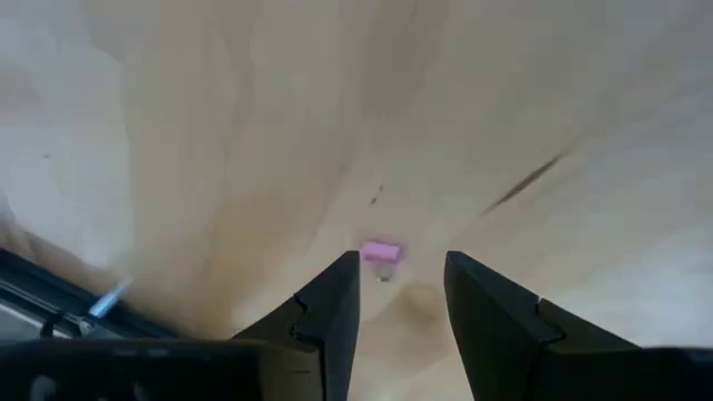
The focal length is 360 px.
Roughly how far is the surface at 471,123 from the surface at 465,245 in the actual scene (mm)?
roughly 53 mm
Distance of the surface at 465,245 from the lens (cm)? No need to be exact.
roughly 14 cm
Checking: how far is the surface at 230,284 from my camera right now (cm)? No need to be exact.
roughly 21 cm
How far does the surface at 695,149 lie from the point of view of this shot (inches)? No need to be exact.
roughly 4 in
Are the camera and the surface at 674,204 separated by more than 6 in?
no
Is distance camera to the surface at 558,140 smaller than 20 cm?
yes
